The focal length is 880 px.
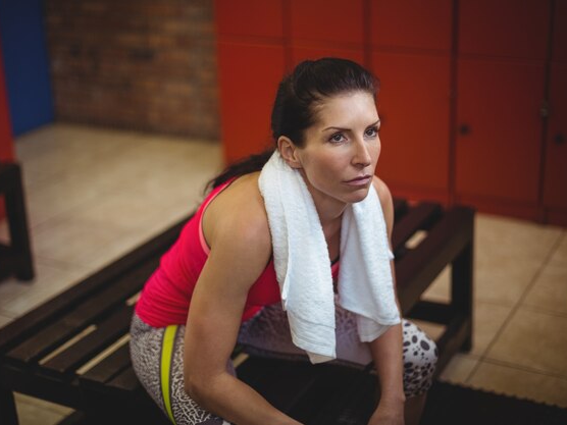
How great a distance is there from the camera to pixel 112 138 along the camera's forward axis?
5584mm

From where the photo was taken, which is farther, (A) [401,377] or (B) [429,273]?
(B) [429,273]

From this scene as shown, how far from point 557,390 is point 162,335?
1.38 metres

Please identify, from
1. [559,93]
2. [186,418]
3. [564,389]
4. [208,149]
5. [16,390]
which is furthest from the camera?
[208,149]

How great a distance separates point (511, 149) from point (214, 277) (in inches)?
97.1

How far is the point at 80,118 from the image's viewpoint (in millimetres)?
5863

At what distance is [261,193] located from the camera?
1.94m

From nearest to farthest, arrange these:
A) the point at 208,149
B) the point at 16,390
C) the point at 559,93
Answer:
the point at 16,390
the point at 559,93
the point at 208,149

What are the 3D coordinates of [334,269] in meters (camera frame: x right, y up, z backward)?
(0.13, -0.14, -2.17)

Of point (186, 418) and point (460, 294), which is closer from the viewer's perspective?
point (186, 418)

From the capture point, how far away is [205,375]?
1.91 metres

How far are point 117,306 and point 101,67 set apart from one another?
3368mm

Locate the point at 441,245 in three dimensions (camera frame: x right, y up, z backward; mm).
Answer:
(495, -102, -2782)

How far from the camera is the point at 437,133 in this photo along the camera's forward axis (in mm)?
4128

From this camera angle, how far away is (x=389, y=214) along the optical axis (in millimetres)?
2223

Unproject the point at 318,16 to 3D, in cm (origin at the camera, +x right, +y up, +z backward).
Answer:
(17, 93, -421)

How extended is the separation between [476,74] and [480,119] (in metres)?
0.21

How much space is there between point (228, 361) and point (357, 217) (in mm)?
448

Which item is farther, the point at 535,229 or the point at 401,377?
the point at 535,229

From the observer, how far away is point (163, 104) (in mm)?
5548

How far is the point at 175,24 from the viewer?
529cm

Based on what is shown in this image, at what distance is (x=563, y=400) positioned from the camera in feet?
9.04

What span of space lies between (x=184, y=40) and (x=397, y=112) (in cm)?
168
